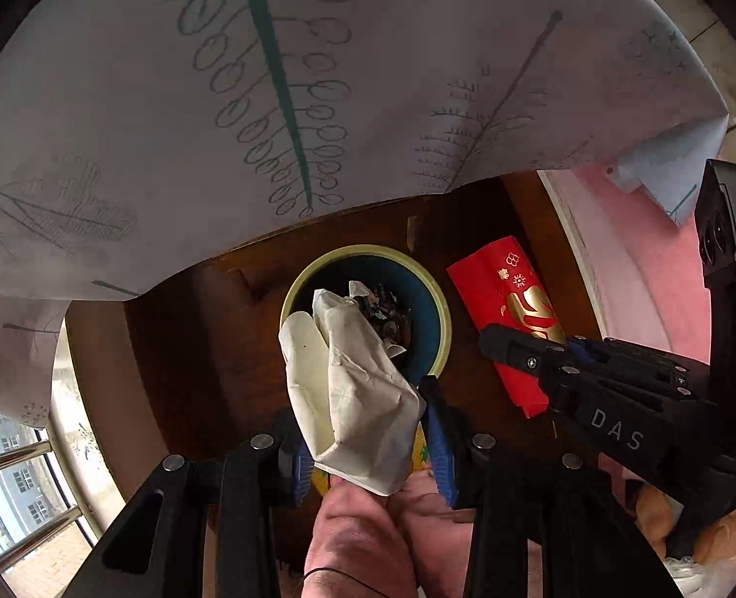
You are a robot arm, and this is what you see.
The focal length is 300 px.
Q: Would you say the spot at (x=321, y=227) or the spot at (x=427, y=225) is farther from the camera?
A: Probably the spot at (x=427, y=225).
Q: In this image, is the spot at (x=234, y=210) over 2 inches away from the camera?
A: yes
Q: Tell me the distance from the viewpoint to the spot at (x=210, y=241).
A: Estimated at 5.7 inches.
